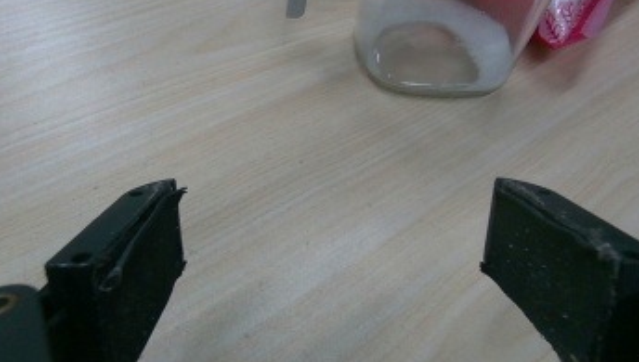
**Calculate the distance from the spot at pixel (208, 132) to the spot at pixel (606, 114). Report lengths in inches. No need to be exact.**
approximately 7 inches

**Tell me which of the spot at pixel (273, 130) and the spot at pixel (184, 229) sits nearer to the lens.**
the spot at pixel (184, 229)

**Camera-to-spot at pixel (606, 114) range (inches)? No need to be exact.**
approximately 8 inches

